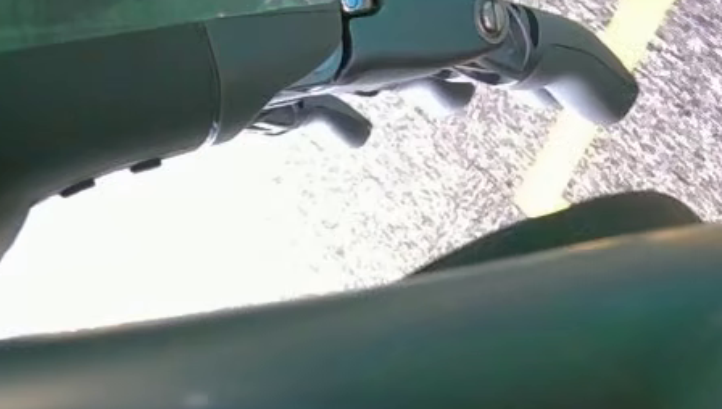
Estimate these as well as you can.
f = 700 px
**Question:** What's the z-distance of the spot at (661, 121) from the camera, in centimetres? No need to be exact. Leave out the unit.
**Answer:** 59

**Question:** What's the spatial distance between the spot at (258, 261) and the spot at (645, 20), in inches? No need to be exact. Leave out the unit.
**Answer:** 29

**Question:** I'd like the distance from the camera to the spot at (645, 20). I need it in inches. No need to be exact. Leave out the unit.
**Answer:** 23

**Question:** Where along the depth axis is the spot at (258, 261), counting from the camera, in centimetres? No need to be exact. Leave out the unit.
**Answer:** 114

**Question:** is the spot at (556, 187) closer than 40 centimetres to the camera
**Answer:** Nope

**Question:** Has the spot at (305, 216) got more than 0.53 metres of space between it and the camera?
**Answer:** Yep

